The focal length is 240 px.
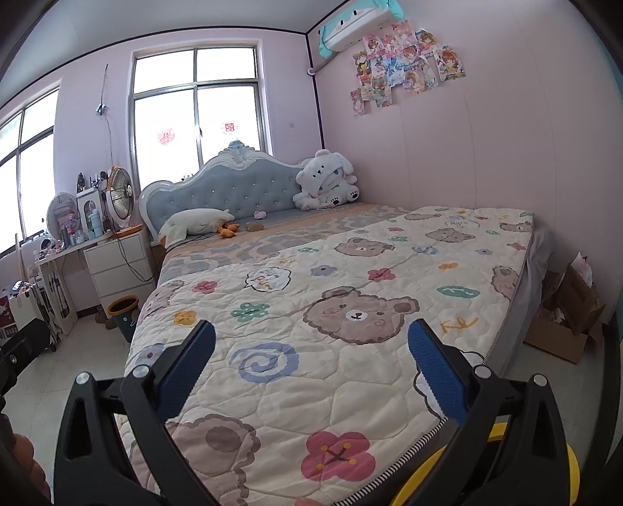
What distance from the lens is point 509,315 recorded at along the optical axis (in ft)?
1.237

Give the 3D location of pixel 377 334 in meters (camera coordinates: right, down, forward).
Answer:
(0.116, 0.148, 0.407)

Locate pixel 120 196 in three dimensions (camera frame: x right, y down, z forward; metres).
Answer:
(-1.592, -0.468, 1.468)

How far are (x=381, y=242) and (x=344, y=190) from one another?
148.3 centimetres

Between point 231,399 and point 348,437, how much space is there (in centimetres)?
16.8

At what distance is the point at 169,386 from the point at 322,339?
37.4 cm

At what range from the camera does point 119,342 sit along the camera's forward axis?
1.258 metres

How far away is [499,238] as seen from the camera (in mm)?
796

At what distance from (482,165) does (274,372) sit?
165.7cm

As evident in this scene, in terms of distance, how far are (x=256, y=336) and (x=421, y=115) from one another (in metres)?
1.860

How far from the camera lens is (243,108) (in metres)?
2.285

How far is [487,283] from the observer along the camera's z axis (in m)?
0.488

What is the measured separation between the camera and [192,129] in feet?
6.674

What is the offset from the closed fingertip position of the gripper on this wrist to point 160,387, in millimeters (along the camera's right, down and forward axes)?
(-53, 10, -69)

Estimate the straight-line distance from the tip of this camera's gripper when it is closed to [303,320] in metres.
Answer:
0.372

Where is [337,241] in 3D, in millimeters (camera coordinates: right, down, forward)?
(107, -50, 1055)

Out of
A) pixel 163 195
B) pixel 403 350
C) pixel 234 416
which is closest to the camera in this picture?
pixel 234 416

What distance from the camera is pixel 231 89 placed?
2149 mm

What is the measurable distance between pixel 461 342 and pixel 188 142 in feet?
8.711

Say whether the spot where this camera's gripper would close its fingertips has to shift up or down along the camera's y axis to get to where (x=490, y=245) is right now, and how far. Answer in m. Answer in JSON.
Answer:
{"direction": "up", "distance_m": 0.065}

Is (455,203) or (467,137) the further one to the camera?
(455,203)

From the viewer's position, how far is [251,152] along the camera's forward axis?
2217mm

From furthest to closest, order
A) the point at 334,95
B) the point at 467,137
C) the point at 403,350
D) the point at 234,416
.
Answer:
the point at 334,95
the point at 467,137
the point at 403,350
the point at 234,416

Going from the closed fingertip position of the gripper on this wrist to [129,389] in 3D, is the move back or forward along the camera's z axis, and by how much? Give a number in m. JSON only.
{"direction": "back", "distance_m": 0.078}

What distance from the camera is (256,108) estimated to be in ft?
7.691

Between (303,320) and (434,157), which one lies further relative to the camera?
(434,157)

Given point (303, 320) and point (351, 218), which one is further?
point (351, 218)
